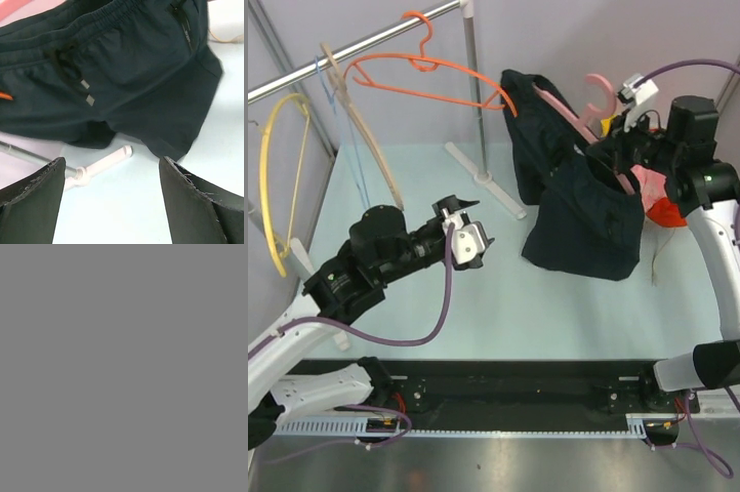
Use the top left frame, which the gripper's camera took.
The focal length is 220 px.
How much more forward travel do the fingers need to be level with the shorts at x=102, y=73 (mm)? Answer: 194
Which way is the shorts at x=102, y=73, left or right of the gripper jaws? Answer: left
